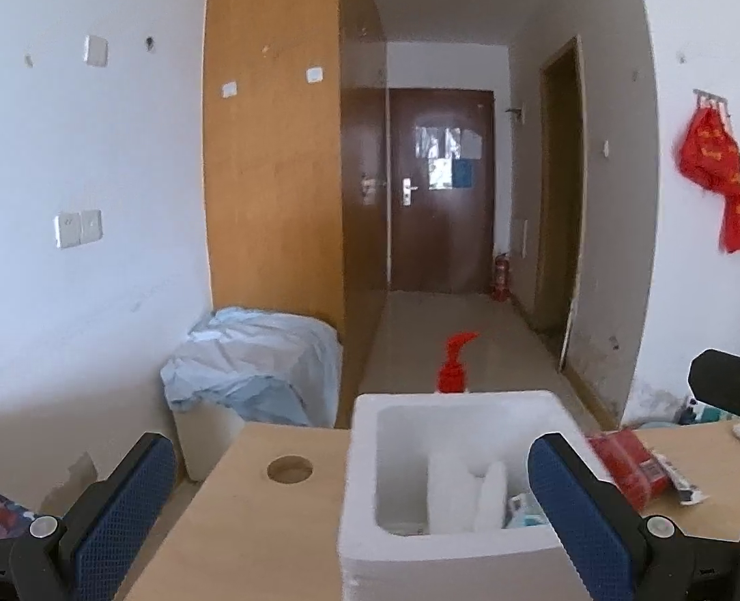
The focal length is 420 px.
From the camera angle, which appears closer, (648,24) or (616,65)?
(648,24)

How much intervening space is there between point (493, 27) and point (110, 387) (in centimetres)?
375.5

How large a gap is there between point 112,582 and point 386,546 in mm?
159

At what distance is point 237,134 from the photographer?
1.545 meters

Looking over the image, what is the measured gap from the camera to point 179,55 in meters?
1.279

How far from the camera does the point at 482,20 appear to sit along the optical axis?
285.6 centimetres

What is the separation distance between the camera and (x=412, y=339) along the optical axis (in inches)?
115.29

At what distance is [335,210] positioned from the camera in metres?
1.598

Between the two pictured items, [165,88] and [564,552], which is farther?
[165,88]

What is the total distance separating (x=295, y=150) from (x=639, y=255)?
4.839ft

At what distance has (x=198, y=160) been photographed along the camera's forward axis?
1542 mm

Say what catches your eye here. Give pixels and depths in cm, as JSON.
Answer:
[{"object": "white foam box", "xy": [451, 590], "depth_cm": 18.7}, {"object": "red soft packet", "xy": [625, 463], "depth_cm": 40.0}, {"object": "red-topped pump bottle", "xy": [454, 368], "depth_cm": 38.2}]

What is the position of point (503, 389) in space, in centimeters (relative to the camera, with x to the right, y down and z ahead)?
(73.8, 48.3, 220.3)

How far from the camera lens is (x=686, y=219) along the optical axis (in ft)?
4.324

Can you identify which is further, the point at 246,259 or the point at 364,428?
the point at 246,259

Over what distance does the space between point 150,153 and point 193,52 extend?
0.531 meters

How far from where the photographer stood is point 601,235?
6.206ft

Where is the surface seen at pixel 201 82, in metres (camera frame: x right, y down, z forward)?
(-0.688, -0.915, 1.476)
